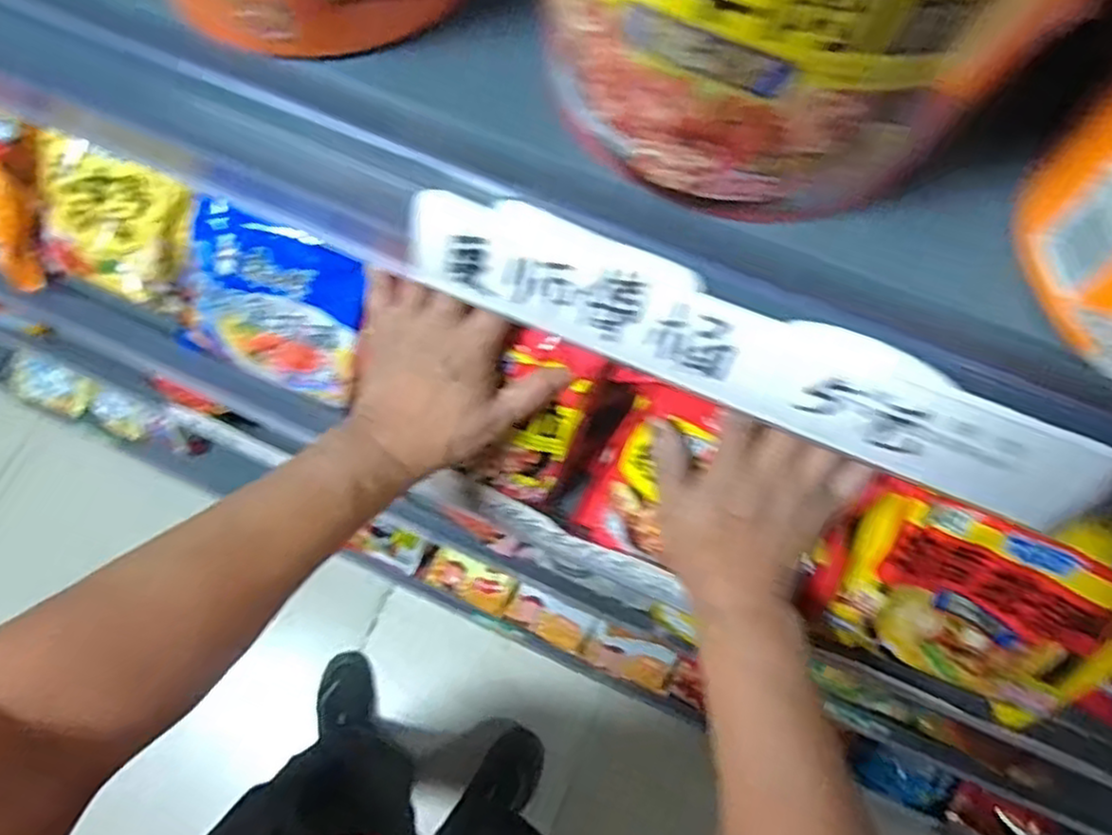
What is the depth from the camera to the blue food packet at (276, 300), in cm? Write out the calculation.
Opposite edges: (198, 197), (343, 405)
Physical size parallel to the image plane ≈ 17.5 cm
Size in the image = √((343 - 198)² + (405 - 197)²) = 254 px
Focal length ≈ 720 px
Distance from the camera = focal length · physical size / size in the image = 720 · 17.5 / 254 = 49.6 cm
